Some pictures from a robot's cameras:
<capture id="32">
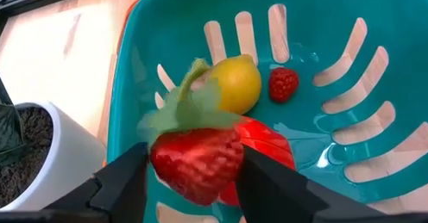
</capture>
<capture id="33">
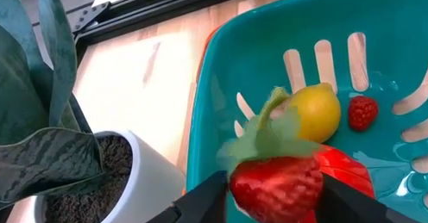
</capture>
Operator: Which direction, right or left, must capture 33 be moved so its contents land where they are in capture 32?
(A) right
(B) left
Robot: B
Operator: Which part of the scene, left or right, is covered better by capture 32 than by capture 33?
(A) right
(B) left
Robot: A
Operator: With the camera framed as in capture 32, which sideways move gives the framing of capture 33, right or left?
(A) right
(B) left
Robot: B
